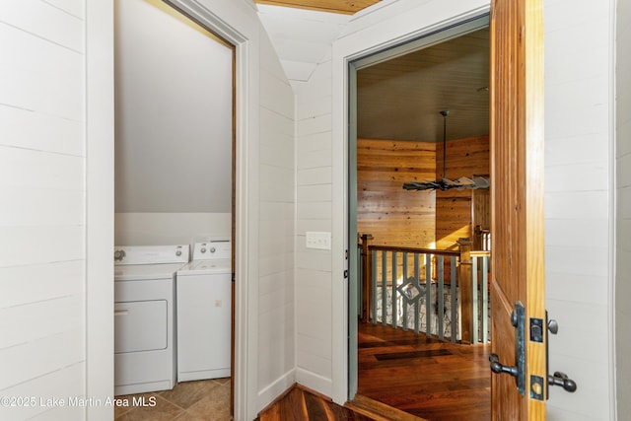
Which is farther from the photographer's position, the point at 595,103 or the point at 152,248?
the point at 152,248

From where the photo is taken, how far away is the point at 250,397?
1.79m

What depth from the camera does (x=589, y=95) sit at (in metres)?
1.14

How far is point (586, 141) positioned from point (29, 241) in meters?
1.91

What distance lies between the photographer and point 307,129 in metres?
2.17

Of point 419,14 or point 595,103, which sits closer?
point 595,103

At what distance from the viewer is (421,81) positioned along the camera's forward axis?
311cm

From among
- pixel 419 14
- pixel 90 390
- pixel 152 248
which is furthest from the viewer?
pixel 152 248

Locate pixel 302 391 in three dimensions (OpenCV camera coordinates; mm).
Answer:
(-93, 1262, 2135)

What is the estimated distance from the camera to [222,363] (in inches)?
93.7

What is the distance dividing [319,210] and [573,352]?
1442mm

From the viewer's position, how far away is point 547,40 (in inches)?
48.6

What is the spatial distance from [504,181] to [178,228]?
2.89 metres

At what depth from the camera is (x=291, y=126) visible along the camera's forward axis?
7.16 ft

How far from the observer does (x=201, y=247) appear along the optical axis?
2.92m

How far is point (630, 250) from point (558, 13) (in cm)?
94

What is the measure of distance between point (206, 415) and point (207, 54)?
2.34 meters

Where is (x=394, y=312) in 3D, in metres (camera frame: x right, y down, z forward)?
(0.90, 1.15, 3.46)

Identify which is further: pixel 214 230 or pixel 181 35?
pixel 214 230

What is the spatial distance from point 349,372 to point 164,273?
148 cm

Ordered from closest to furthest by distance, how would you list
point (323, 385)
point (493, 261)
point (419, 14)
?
point (493, 261)
point (419, 14)
point (323, 385)

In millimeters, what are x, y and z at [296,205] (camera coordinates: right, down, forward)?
(-139, -36, 2223)

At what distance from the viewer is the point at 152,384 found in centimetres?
218
